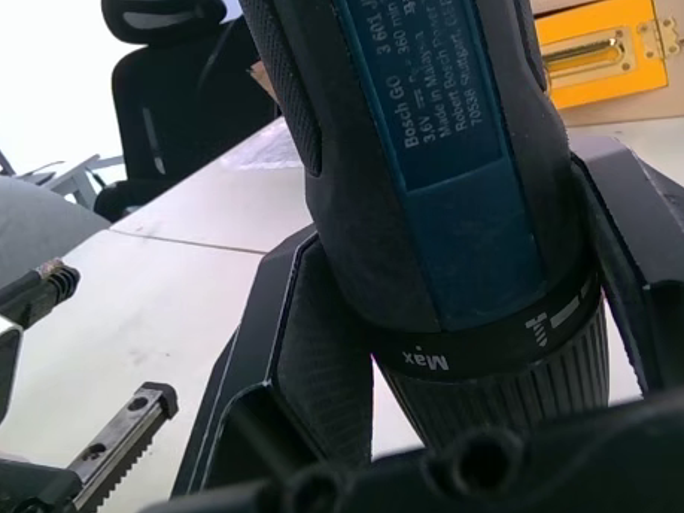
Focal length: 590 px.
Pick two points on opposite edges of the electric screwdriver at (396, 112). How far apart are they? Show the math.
Physical span ≈ 3.0 cm
Opposite edges: (297, 146), (542, 64)
Span in pixels = sqrt((542 - 297)^2 + (146 - 64)^2) = 258 px
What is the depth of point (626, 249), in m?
0.06
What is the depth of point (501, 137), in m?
0.07
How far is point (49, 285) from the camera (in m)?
0.20
